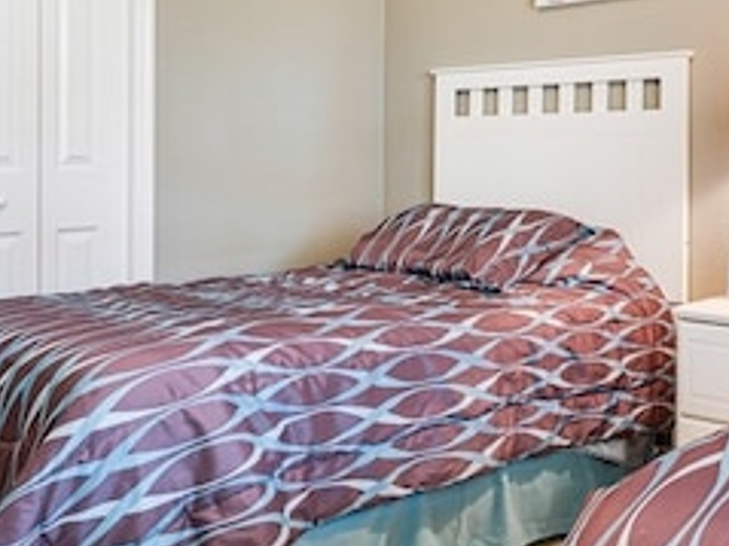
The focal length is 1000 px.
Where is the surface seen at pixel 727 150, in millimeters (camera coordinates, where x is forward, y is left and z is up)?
(2905, -1095, 365)

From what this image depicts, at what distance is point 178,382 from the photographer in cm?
195

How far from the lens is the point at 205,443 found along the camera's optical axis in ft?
6.35

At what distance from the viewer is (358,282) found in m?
3.01

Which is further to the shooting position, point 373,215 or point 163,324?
point 373,215

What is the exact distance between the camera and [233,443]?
1.97 metres

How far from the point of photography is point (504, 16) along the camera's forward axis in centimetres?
352

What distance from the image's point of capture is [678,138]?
301 cm

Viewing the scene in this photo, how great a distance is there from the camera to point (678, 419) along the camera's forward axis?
8.64ft

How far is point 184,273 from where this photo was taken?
3.55 metres

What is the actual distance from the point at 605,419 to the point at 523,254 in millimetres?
543

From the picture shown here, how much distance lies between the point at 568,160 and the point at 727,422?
3.71ft

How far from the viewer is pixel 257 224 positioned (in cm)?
373

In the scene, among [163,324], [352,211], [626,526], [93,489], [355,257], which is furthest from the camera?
[352,211]

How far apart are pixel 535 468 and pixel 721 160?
43.7 inches

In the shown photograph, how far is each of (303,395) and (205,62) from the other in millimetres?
1782

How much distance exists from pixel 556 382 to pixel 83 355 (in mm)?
1127

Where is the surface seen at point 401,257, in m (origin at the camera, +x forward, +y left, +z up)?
(3.18, -0.12, 0.05)

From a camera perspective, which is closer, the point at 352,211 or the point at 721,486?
the point at 721,486

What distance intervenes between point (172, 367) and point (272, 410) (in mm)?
215

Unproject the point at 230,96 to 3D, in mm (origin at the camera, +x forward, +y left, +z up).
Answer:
(3588, 467, 634)

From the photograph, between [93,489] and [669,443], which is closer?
[93,489]

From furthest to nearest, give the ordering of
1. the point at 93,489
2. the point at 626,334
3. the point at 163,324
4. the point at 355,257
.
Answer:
the point at 355,257, the point at 626,334, the point at 163,324, the point at 93,489
